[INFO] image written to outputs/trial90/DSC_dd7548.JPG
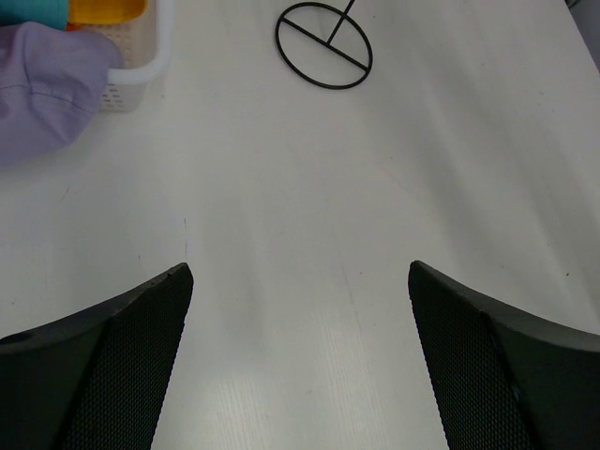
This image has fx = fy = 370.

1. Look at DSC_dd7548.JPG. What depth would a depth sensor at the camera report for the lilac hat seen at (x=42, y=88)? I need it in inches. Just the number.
10.7
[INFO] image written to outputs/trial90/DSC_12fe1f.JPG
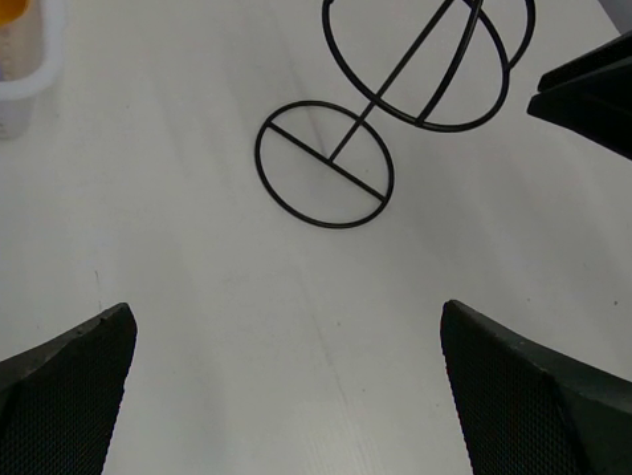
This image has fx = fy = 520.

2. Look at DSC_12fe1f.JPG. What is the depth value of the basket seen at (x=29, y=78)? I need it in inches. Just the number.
13.0
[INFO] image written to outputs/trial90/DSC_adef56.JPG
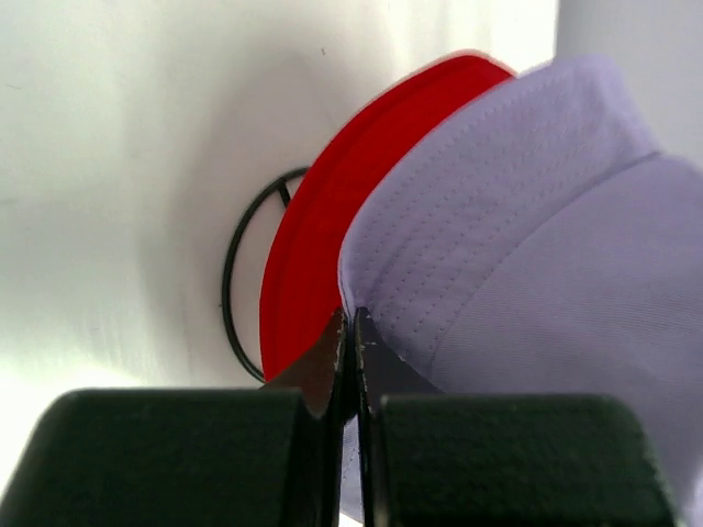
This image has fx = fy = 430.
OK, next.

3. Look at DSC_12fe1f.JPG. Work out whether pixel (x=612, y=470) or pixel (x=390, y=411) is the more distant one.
pixel (x=390, y=411)
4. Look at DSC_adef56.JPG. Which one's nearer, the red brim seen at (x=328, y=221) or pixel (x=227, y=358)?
red brim seen at (x=328, y=221)
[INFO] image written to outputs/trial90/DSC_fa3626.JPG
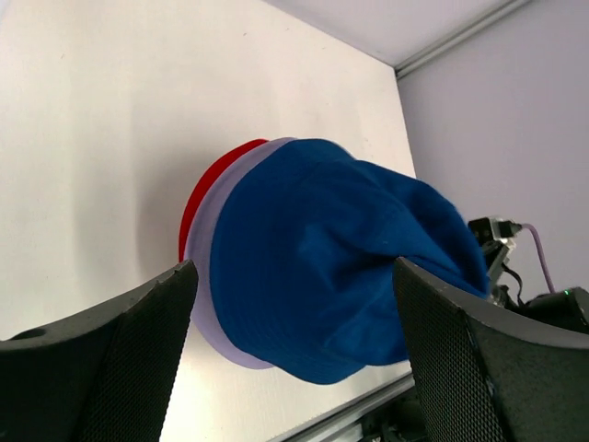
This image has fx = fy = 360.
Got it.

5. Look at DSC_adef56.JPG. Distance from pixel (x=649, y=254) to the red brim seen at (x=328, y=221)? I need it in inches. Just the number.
4.2
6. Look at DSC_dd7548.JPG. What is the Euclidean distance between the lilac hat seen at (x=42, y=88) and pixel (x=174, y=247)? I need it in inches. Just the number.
6.7
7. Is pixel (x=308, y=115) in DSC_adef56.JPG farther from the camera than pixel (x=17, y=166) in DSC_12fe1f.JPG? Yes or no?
No.
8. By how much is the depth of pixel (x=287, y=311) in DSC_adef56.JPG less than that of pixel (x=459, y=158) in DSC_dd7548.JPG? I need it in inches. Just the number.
14.1
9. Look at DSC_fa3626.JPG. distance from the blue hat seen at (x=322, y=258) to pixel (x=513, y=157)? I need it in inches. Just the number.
27.5
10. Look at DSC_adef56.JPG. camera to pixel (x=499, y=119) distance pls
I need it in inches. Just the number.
5.5
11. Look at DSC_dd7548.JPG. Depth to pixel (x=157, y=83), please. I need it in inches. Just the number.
16.4
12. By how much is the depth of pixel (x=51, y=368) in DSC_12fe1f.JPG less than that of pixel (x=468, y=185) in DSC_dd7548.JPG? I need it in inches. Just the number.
16.2
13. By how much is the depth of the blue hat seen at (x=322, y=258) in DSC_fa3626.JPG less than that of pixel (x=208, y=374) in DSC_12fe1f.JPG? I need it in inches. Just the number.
4.9
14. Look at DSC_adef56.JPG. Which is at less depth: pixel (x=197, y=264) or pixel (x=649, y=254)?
pixel (x=649, y=254)
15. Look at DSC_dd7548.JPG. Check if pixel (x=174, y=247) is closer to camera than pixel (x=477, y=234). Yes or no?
Yes.
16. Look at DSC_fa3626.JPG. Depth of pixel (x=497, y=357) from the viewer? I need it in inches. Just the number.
2.9
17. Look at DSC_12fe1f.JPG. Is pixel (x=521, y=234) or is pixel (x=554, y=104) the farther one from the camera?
pixel (x=521, y=234)
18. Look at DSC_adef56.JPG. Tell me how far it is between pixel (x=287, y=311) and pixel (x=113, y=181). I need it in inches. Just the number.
3.7
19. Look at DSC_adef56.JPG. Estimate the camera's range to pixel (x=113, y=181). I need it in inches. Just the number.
7.0
